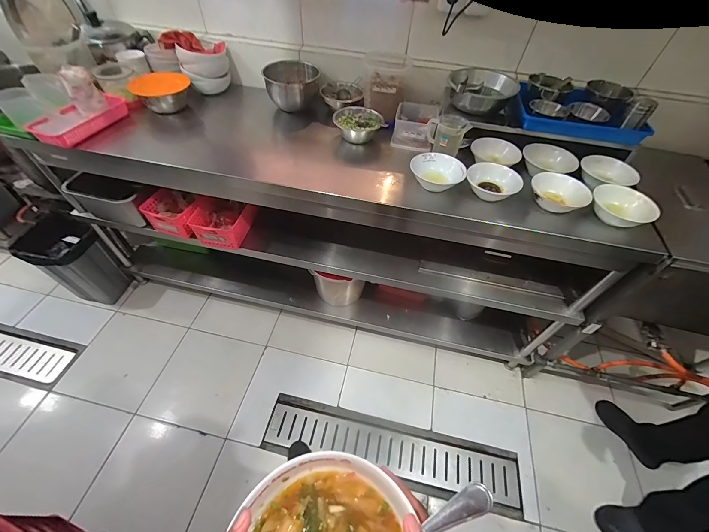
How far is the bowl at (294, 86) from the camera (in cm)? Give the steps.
Opposite edges: (261, 73), (320, 73)
Real span ~ 23.1 cm
Apparent span = 320 - 261 = 59 px
Focal length ~ 300 px
Distance = focal length * real span / apparent span = 300 * 23.1 / 59 = 117.5 cm
